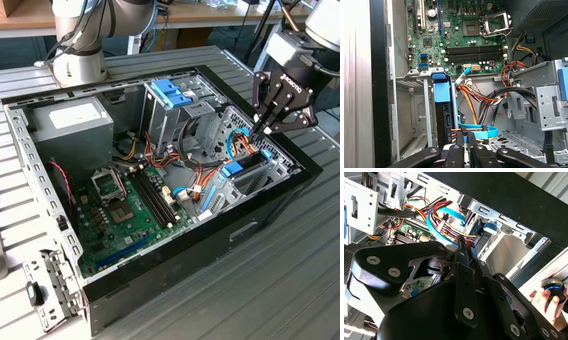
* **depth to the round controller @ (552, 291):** 39.2cm
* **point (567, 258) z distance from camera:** 36.8cm
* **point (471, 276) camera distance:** 9.2cm
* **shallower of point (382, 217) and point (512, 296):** point (512, 296)
